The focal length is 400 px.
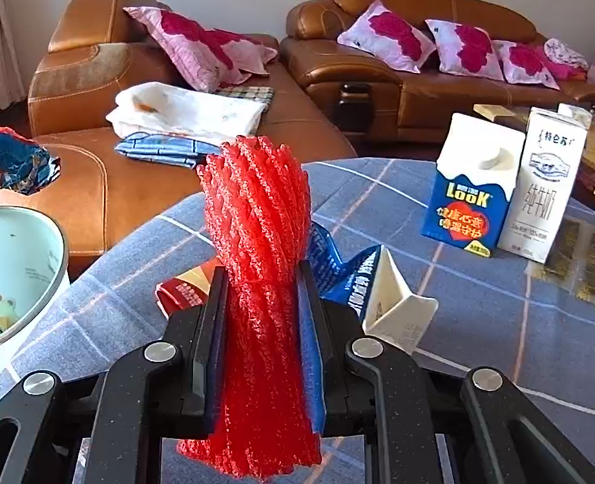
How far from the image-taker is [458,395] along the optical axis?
7.4cm

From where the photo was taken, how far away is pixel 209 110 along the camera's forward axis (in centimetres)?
109.5

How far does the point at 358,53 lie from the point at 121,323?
191.1 centimetres

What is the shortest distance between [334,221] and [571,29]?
13.264ft

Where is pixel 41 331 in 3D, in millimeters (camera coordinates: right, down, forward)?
(-171, 69, 228)

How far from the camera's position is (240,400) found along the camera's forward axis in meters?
0.101

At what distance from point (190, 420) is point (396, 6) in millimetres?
2703

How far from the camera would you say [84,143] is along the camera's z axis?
0.980 metres

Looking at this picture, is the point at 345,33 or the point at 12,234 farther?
the point at 345,33

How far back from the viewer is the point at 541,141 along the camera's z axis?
29.0 centimetres

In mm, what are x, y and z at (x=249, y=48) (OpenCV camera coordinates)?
(-224, -943, 1780)

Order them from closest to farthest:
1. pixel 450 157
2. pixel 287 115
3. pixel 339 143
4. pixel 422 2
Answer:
pixel 450 157 < pixel 339 143 < pixel 287 115 < pixel 422 2

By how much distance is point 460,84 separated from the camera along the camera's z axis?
194.5 centimetres

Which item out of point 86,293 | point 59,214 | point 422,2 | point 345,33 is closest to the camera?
point 86,293

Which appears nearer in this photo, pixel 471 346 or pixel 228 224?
pixel 228 224

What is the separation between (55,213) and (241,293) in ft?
2.855

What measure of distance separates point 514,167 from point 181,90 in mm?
1132

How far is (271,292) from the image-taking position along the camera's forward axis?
0.111m

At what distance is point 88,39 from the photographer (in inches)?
44.94

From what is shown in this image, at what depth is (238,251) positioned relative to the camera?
0.117 meters

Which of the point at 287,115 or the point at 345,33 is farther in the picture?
the point at 345,33

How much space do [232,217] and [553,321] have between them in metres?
0.289

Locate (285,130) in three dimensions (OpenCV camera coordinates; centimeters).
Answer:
(-3.2, -32.3, 112.8)
